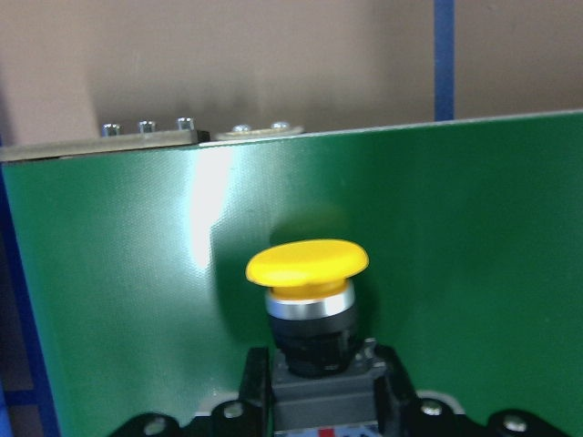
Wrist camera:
sensor-to-spot at pixel (410, 412) distance = 11 centimetres
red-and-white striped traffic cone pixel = red-and-white striped traffic cone not visible
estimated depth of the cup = no cup in this image
more remote of the yellow-capped button and the spot at pixel (208, 403) = the spot at pixel (208, 403)
